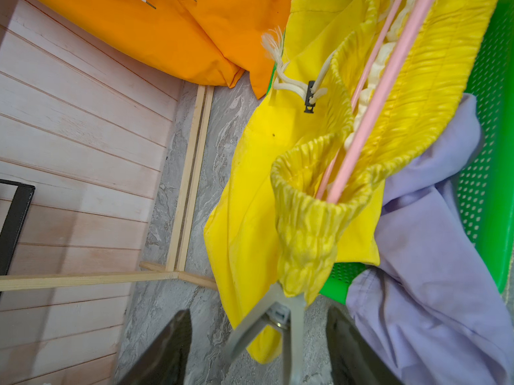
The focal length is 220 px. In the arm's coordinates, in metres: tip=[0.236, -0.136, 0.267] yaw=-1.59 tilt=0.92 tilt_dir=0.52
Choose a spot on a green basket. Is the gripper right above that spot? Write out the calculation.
Green basket: at (504, 75)
Going straight down, the gripper lands at: (346, 285)
Error right in the image ≈ 0.151 m
Error up in the image ≈ 0.170 m
Image right, in the arm's axes = (cos(yaw), sin(yaw)) = (cos(-1.59), sin(-1.59)) = (-0.019, -1.000)
Image up, in the arm's axes = (-sin(yaw), cos(yaw)) = (1.000, -0.019)
Move = error right × image right + error up × image up = 0.151 × (-0.019, -1.000) + 0.170 × (1.000, -0.019) = (0.167, -0.154) m
Goal = tip + move = (0.236, -0.136) + (0.167, -0.154) = (0.403, -0.290) m
Distance to move = √(0.167² + (-0.154)²) = 0.227 m
Lined up (within 0.02 m)? 0.227 ≥ 0.02, so no
